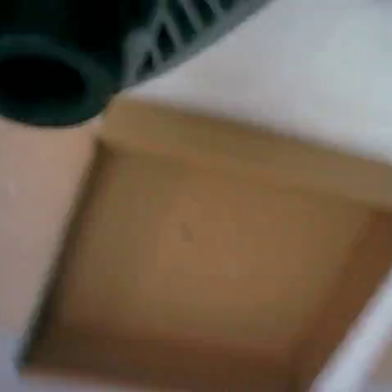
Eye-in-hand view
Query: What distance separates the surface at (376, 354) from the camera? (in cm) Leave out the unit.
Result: 27.0
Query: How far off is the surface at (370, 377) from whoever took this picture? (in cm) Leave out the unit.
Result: 26.9
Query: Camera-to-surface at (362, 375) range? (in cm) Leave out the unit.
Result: 26.9
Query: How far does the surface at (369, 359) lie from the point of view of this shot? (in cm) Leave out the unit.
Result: 27.0
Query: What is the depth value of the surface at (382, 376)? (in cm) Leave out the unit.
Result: 26.9
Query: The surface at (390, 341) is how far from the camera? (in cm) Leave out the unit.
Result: 27.0
